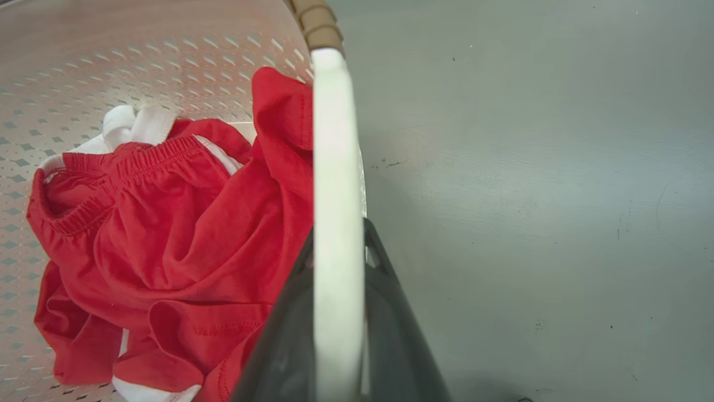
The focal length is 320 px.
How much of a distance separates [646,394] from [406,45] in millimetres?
273

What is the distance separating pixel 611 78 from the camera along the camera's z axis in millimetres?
205

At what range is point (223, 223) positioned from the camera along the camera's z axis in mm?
174

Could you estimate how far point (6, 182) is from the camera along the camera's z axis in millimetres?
218

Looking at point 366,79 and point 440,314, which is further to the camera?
point 366,79

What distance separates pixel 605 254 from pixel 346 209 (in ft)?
0.653

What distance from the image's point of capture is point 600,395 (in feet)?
0.583

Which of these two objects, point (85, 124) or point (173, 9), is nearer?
point (173, 9)

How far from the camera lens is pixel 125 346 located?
210 millimetres

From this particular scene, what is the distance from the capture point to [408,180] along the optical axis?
0.229m

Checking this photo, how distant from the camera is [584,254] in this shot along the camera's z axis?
0.194m

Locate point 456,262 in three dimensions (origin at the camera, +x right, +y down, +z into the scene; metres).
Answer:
(0.067, 0.041, 0.212)

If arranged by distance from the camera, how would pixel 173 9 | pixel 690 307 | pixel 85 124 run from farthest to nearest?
pixel 85 124 > pixel 690 307 > pixel 173 9

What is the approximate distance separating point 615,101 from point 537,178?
6.8 cm

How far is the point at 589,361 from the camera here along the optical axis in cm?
18.2

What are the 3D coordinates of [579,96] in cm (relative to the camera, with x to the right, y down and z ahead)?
(14.4, -6.8, 20.8)

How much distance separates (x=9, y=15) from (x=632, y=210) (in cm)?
35.1

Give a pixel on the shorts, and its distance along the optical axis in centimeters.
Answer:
[187, 233], 17.6 centimeters

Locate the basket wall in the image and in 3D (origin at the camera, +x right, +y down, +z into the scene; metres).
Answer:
[71,59], at (-0.166, -0.082, 0.181)
